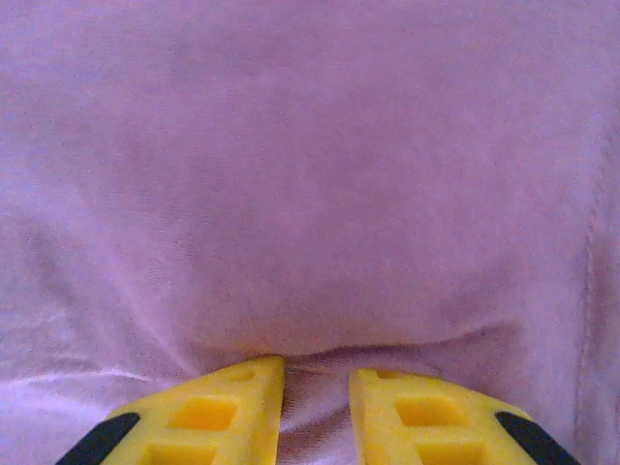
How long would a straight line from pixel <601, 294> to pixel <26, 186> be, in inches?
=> 5.2
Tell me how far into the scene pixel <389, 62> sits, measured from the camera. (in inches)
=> 2.8
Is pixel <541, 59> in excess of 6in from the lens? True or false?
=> false
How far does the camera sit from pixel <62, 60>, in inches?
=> 2.8
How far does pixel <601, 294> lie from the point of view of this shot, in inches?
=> 3.4
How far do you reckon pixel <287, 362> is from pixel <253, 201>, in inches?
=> 1.6
